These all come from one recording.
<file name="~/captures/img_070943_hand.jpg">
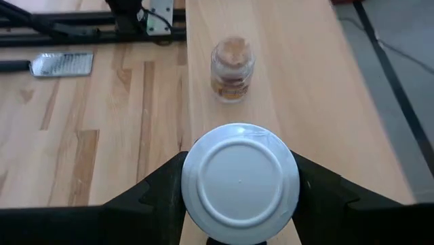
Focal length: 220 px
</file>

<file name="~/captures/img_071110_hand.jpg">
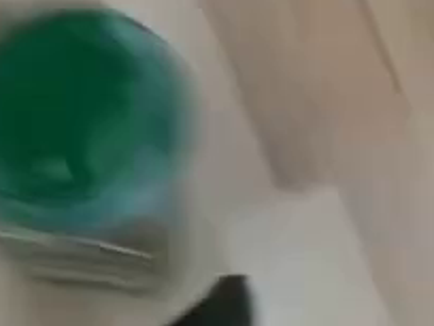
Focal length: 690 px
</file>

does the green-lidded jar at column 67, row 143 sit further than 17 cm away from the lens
no

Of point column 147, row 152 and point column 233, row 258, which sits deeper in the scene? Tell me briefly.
Point column 233, row 258 lies farther out.

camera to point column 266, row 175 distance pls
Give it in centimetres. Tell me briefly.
The camera is 24.3 cm from point column 266, row 175.

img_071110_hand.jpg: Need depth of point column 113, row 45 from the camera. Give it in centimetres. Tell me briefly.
13.5 cm or so.

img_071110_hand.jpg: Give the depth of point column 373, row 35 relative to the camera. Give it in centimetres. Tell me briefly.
Somewhere near 26.2 cm.

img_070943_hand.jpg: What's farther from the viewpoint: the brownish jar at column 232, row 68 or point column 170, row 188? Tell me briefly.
The brownish jar at column 232, row 68, I'd say.

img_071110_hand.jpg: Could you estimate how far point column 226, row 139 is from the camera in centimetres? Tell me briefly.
It's 24.6 cm away.

